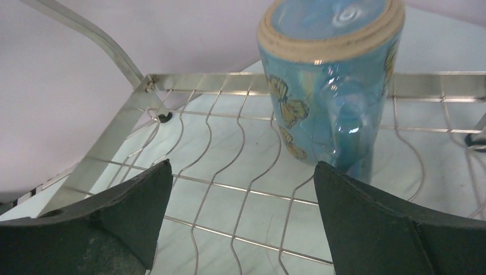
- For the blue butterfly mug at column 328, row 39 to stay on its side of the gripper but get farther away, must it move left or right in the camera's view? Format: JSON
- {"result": "right"}
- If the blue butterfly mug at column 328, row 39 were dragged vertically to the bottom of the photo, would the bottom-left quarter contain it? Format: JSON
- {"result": "no"}
